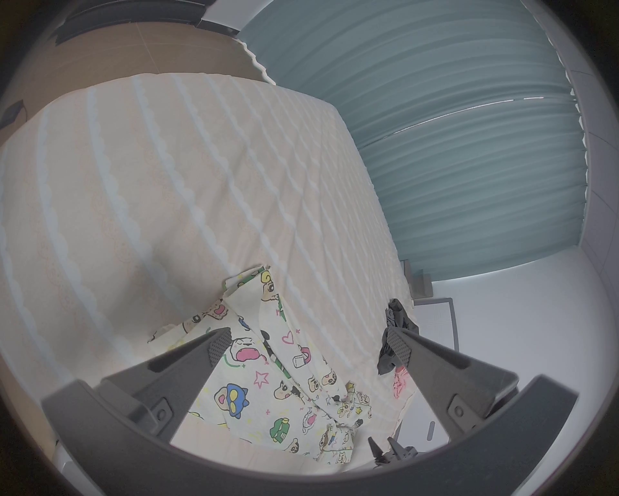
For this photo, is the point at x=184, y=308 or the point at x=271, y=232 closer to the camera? It's the point at x=184, y=308.
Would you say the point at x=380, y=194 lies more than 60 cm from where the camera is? Yes
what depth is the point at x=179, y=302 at 14.7 cm, roughly.
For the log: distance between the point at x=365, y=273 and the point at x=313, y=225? Roughly 33.7 cm in a straight line.
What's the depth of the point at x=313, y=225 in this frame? It's 38.8 cm away.
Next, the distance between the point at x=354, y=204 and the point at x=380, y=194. About 92.1 cm, straight-line.
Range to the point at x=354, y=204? Roughly 67.6 cm.
